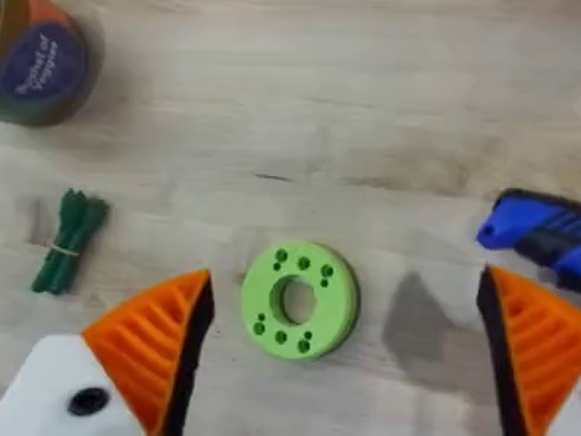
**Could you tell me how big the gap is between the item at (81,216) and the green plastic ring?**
16 centimetres.

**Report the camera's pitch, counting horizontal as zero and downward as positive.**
64 degrees.

